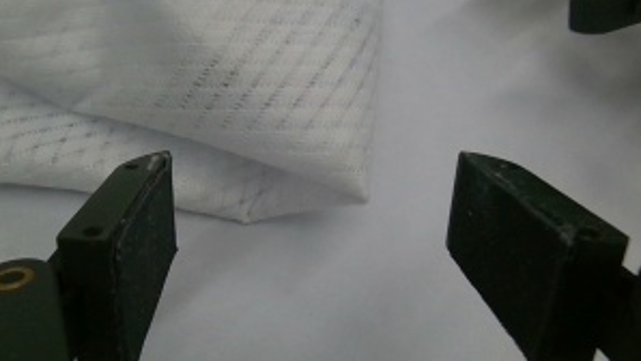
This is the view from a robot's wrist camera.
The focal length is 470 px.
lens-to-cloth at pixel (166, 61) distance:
12.8 centimeters
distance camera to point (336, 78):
13.6 centimeters
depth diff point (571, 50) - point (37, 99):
12.0 centimeters
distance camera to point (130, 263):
7.3 centimeters
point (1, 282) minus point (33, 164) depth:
-6.3 centimeters
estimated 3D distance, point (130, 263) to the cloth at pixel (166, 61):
7.3 centimeters
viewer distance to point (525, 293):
8.2 centimeters
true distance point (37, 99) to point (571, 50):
25.3 centimeters
